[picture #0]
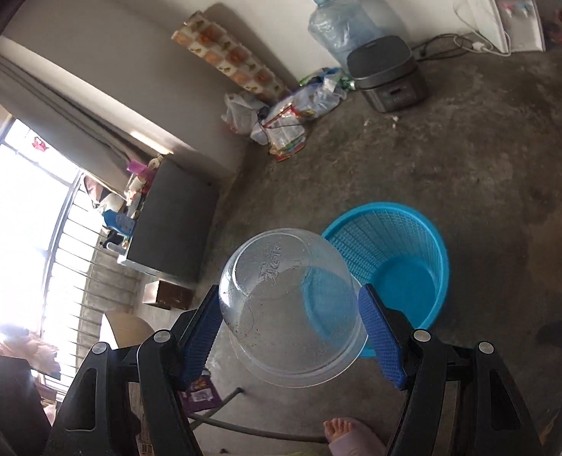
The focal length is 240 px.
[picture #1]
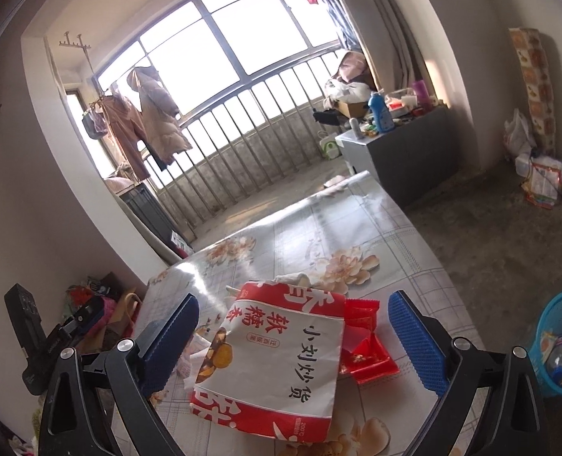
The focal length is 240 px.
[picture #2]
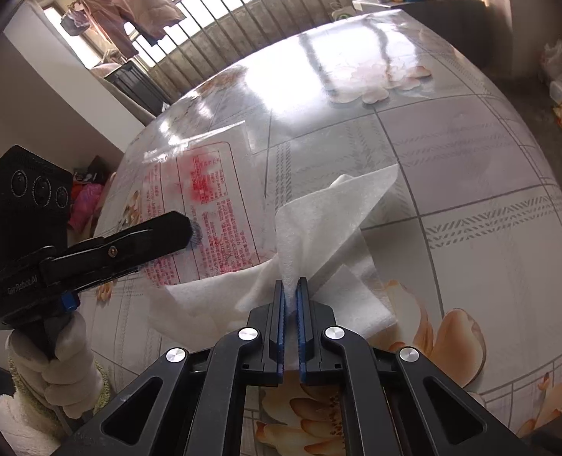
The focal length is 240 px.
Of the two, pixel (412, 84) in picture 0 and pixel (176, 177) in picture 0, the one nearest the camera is pixel (412, 84) in picture 0.
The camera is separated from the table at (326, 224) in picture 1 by 430 mm.
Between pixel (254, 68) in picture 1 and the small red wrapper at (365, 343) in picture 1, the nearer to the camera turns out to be the small red wrapper at (365, 343) in picture 1.
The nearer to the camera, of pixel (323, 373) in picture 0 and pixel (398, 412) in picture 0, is pixel (323, 373) in picture 0.
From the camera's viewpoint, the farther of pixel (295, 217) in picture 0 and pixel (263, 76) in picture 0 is pixel (263, 76) in picture 0.
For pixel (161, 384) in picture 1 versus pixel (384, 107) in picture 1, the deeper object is pixel (384, 107) in picture 1.
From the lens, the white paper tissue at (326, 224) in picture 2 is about 117 mm away.
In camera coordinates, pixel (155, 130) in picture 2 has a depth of 436 mm.
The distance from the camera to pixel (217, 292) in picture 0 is 111 mm.
